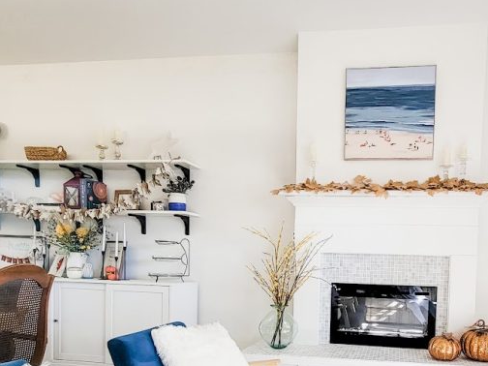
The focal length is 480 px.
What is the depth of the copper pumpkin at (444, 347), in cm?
339.5
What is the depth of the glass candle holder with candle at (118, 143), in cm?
430.7
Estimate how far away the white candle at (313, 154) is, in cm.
378.3
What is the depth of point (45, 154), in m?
4.273
